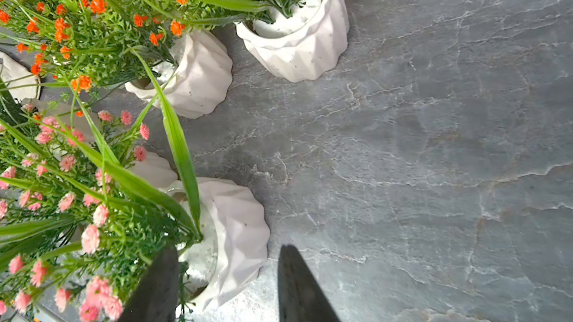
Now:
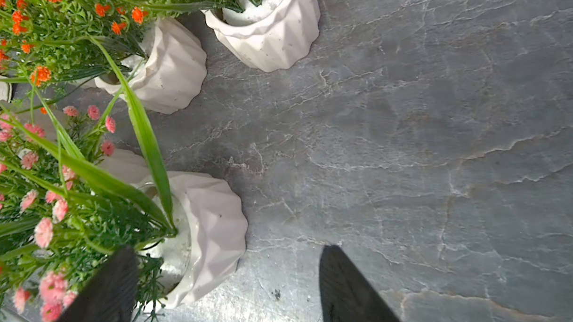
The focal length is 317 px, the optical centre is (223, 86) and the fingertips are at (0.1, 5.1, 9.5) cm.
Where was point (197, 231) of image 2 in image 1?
[224, 239]
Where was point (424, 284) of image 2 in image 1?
[450, 305]
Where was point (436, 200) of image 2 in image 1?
[465, 222]
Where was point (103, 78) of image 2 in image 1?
[134, 83]
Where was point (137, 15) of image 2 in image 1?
[176, 28]
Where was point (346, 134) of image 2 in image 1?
[373, 149]
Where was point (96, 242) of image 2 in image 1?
[135, 248]
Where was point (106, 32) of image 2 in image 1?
[142, 41]
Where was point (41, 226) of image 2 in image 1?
[89, 232]
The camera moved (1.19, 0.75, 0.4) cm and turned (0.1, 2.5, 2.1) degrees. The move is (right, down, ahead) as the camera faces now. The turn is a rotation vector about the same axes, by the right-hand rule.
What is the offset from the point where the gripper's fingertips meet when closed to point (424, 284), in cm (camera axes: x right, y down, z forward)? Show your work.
Match in image 1: (450, 305)
Lens distortion: small
Without the rotation = (450, 305) rotated by (-0.1, -2.5, -2.1) degrees = (437, 291)
Parallax in x = 437 - 424 = 13 px
Pixels from centre = 437 - 223 = 214 px
Depth = (focal length * move right - pixels from centre * move ahead) / parallax = (317 * 1.19 - 214 * 0.4) / 13 = (377.23 - 85.6) / 13 = 291.63 / 13 = 22.4 cm
Right of the camera ~ 14.2 cm
Down from the camera ~ 13.1 cm
Offset = (right, down, depth) - fingertips = (14.2, 13.1, 22.4) - (0.1, 5.1, 9.5) = (14.1, 8.0, 12.9) cm
Between the fingers? no
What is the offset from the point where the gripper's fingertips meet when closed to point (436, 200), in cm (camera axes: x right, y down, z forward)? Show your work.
Match in image 1: (465, 222)
Lens distortion: small
Without the rotation = (465, 222) rotated by (-0.1, -2.5, -2.1) degrees = (449, 210)
Parallax in x = 449 - 436 = 13 px
Pixels from centre = 449 - 223 = 226 px
Depth = (focal length * move right - pixels from centre * move ahead) / parallax = (317 * 1.19 - 226 * 0.4) / 13 = (377.23 - 90.4) / 13 = 286.83 / 13 = 22.1 cm
Right of the camera ~ 14.8 cm
Down from the camera ~ 7.5 cm
Offset = (right, down, depth) - fingertips = (14.8, 7.5, 22.1) - (0.1, 5.1, 9.5) = (14.7, 2.4, 12.6) cm
Between the fingers? no
